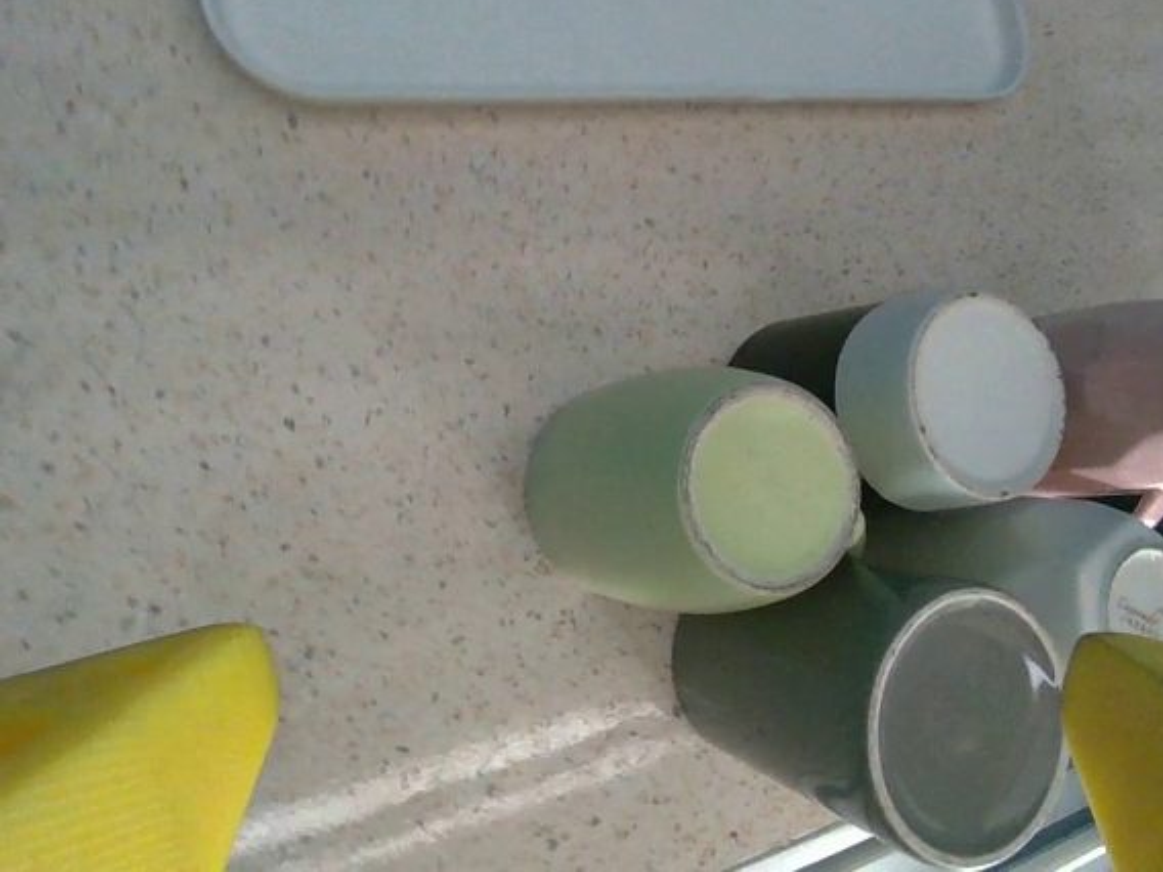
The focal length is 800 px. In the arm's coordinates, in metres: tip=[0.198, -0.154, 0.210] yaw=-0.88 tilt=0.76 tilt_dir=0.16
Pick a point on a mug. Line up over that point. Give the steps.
Mug: at (699, 488)
Where the gripper would land: (416, 566)
Error right in the image ≈ 0.054 m
Error up in the image ≈ 0.025 m
Image right, in the arm's axes = (cos(yaw), sin(yaw)) = (cos(-0.88), sin(-0.88)) = (0.637, -0.771)
Image up, in the arm's axes = (-sin(yaw), cos(yaw)) = (0.771, 0.637)
Move = error right × image right + error up × image up = 0.054 × (0.637, -0.771) + 0.025 × (0.771, 0.637) = (0.054, -0.026) m
New position = tip + move = (0.198, -0.154) + (0.054, -0.026) = (0.252, -0.180) m
Distance to move = √(0.054² + (-0.026)²) = 0.060 m
Lined up to begin with (within 0.02 m)? 0.060 ≥ 0.02, so no
